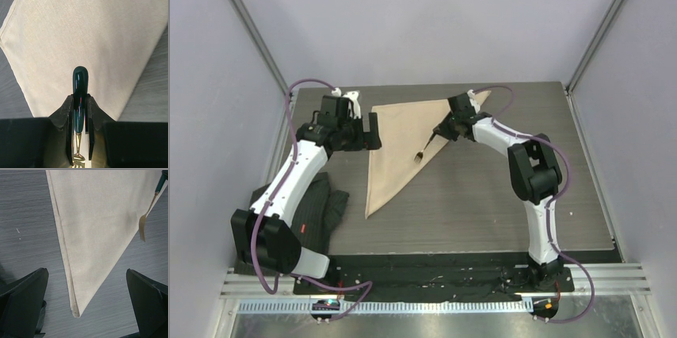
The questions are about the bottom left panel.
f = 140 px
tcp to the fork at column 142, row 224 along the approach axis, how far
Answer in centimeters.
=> 18.6
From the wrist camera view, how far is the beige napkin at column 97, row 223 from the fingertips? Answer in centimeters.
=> 20.0
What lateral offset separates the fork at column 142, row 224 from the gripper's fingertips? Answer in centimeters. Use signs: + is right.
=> 13.2
